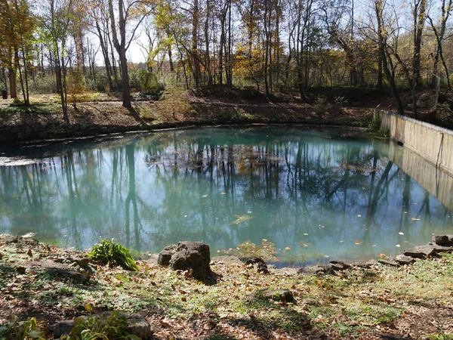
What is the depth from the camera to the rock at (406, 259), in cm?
730.5
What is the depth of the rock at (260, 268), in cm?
719.9
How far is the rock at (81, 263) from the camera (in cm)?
587.9
